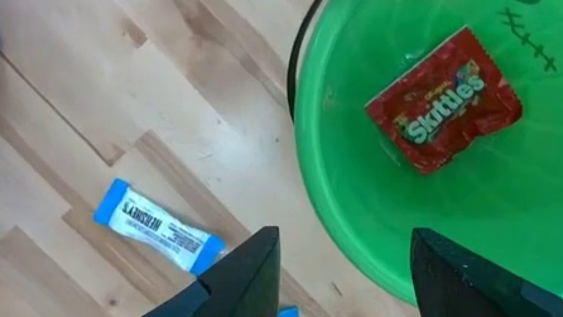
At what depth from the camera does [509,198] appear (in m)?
0.236

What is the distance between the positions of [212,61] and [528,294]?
0.263 m

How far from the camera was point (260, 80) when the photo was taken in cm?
29.3

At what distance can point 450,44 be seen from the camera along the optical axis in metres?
0.260

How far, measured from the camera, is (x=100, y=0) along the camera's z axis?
299 mm

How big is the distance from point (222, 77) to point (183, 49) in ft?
0.108

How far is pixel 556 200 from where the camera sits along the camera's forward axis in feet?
0.683

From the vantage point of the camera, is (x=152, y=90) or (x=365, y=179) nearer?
(x=365, y=179)

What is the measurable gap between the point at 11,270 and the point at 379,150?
0.978 ft

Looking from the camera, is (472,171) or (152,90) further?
(152,90)

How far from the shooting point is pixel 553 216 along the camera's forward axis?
20.1 centimetres

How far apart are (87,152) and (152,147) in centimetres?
4.9

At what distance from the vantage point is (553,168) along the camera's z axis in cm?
22.1

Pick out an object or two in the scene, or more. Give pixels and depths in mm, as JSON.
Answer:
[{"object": "red packet", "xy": [446, 97], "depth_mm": 265}]

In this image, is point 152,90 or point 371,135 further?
point 152,90

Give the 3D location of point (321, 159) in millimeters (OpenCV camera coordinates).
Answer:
(16, 1, 161)

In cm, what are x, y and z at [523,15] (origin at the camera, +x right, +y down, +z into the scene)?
(13.2, -7.8, 21.7)

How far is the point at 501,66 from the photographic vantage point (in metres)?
0.258
